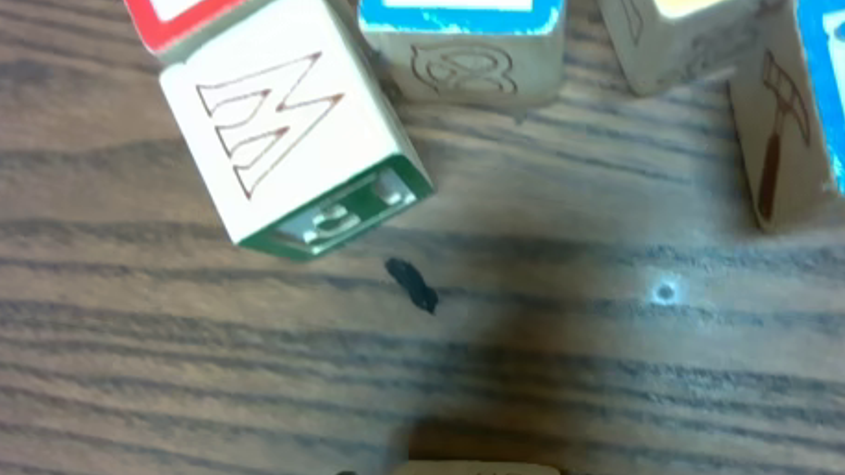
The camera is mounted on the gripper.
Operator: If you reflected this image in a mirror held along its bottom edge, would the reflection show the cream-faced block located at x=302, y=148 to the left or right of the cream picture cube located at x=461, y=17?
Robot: left
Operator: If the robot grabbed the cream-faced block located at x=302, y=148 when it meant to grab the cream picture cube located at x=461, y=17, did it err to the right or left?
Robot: left
